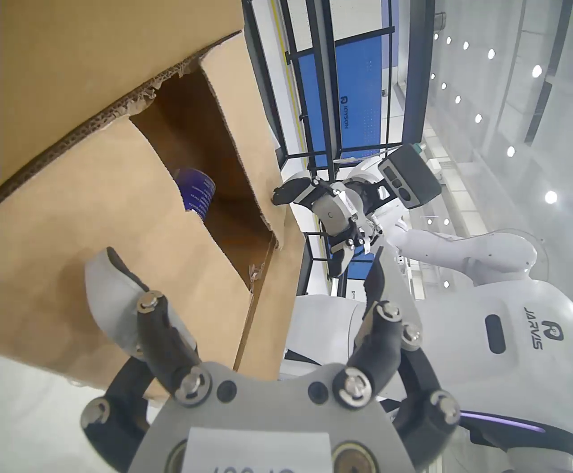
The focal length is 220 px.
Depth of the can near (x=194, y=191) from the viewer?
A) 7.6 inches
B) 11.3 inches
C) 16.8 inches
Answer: B
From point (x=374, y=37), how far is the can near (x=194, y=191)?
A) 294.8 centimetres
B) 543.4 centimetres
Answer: A
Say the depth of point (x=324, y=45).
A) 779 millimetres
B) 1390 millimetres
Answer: A
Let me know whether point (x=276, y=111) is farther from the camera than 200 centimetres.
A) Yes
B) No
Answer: B
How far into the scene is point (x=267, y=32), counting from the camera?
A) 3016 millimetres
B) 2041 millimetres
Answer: B
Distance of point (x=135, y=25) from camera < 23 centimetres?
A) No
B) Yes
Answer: B
